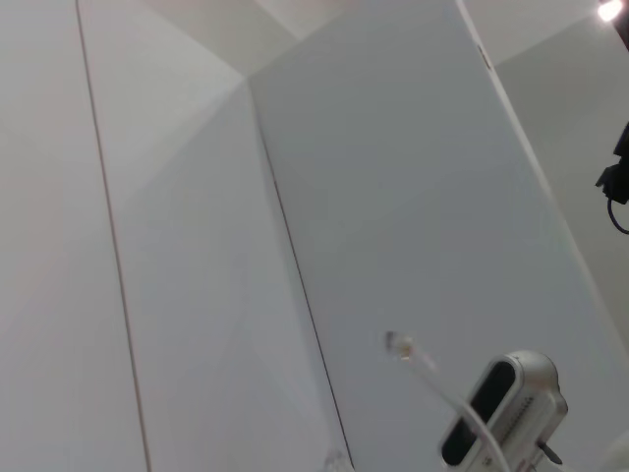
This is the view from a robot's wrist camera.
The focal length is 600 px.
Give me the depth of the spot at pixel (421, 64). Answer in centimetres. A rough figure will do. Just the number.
93

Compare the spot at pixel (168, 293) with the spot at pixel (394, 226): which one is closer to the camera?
spot at pixel (168, 293)

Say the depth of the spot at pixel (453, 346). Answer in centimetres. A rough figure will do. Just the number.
80

